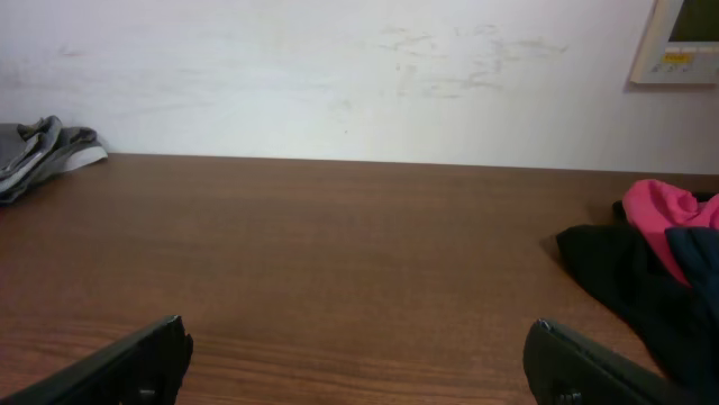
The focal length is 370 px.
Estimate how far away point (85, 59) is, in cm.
59.0
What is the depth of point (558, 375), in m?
0.081
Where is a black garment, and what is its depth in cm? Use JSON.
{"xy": [618, 270], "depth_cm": 34.4}
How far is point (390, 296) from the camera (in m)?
0.347
